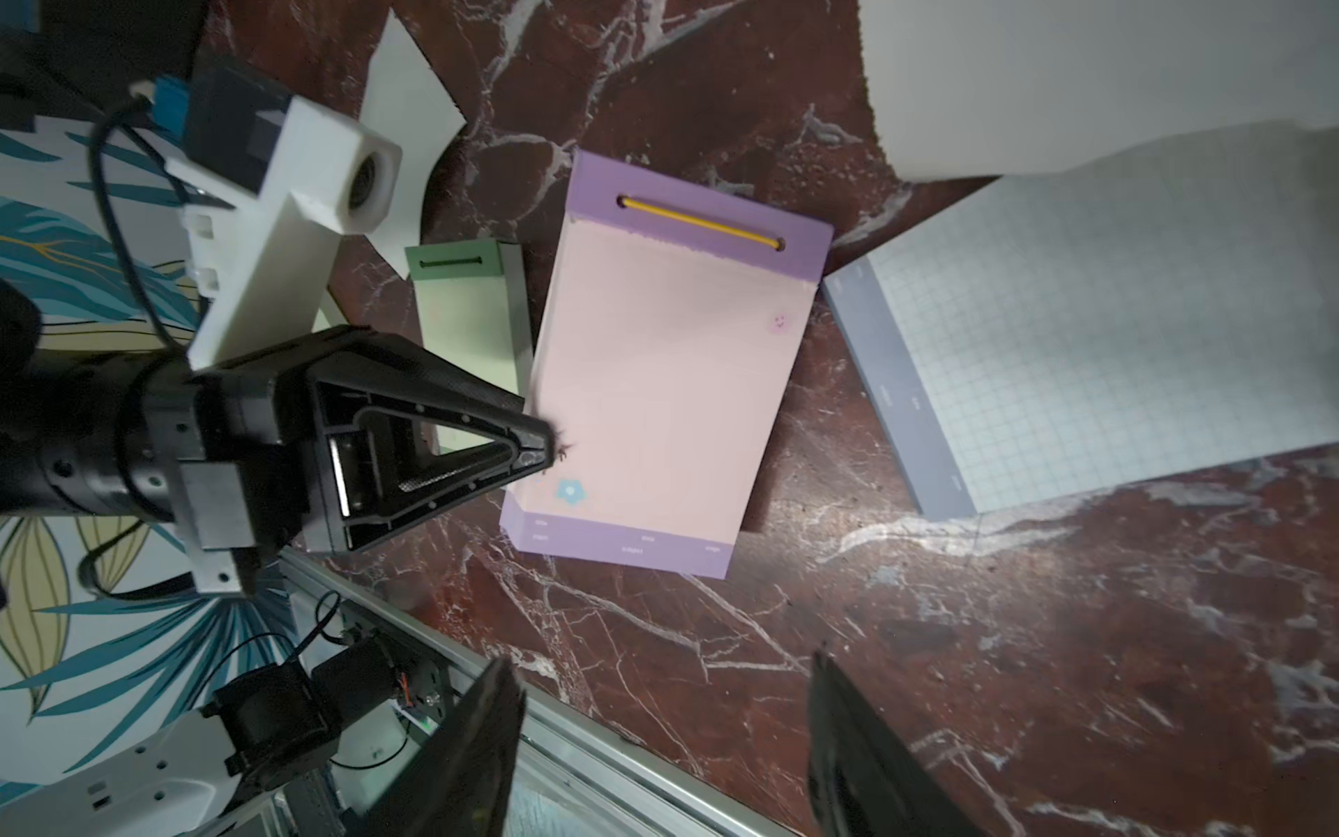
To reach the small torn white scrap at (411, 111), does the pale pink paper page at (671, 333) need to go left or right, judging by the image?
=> Left.
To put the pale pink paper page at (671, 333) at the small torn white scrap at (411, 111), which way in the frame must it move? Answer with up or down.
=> Up.
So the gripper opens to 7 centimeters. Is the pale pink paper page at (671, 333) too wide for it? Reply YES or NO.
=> YES.
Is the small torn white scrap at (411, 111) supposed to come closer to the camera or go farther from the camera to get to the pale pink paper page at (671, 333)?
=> Closer.
